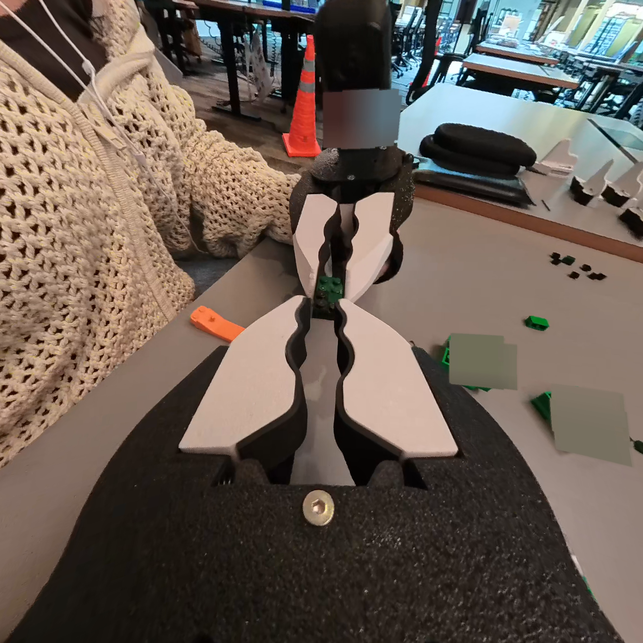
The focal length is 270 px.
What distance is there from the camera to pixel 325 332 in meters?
0.234

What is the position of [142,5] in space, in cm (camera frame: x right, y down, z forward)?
(-200.5, -354.4, 302.2)

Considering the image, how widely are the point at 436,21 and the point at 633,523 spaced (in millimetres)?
3343

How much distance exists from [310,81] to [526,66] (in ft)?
5.531

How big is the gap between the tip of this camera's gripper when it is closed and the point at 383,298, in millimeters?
141

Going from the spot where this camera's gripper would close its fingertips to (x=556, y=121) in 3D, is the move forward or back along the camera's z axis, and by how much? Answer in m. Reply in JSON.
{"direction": "forward", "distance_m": 0.740}

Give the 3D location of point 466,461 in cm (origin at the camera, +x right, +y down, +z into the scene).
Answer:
(3.3, 3.2, 6.1)

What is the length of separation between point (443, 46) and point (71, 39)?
4.443m

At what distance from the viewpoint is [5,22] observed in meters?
0.144

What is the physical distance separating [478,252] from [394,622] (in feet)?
1.262

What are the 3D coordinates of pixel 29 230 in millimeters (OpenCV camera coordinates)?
(-150, -46, 138)

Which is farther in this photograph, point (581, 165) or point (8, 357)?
point (581, 165)

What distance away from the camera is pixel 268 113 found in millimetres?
2938

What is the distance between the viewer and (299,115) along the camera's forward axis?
2.057 m

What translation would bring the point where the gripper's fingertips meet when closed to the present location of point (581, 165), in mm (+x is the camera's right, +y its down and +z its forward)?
(559, -325, 437)

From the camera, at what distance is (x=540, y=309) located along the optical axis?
0.285 meters

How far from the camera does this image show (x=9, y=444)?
0.187 m

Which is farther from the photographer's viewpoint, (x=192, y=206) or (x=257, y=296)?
(x=192, y=206)

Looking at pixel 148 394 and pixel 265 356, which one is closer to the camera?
pixel 265 356

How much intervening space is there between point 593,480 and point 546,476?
0.033 metres

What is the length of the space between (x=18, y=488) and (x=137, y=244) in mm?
168

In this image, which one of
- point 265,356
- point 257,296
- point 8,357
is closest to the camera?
point 265,356

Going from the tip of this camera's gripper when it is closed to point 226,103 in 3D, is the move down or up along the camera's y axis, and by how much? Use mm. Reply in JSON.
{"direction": "up", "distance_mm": 2367}

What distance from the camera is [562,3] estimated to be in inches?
155.56

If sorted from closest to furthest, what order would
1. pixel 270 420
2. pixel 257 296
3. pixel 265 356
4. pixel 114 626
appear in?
pixel 114 626
pixel 270 420
pixel 265 356
pixel 257 296

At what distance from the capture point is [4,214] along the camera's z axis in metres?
0.129

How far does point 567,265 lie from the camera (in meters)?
0.346
